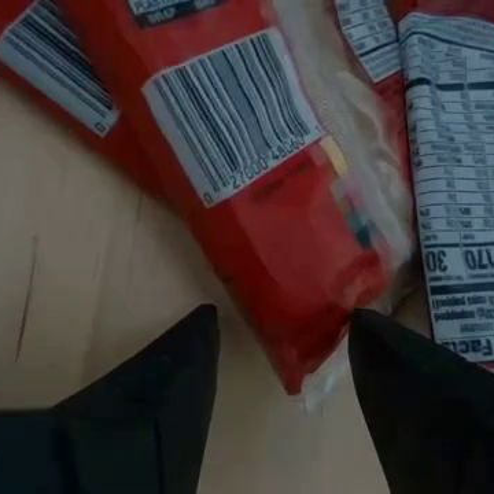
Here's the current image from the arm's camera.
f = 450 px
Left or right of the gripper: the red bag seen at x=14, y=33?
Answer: left
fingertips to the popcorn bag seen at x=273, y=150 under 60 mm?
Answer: yes
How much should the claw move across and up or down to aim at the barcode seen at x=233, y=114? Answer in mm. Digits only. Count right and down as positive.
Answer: (-13, -51)
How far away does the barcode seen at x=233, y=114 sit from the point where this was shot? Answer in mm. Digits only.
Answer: 88
